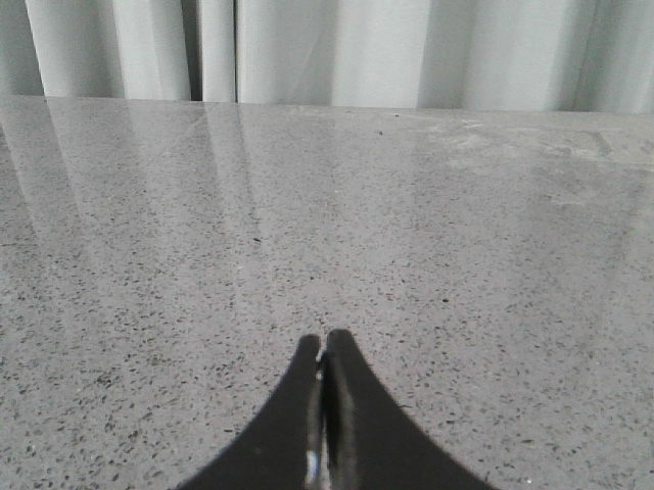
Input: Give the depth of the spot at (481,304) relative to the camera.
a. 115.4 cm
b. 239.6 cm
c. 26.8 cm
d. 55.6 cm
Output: c
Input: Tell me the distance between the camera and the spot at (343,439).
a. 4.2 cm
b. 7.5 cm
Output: b
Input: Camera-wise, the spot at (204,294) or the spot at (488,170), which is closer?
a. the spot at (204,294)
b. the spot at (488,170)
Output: a
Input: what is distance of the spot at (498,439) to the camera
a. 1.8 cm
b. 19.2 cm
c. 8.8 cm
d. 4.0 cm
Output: b
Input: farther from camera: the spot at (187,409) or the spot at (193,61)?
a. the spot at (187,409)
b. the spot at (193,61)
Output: b
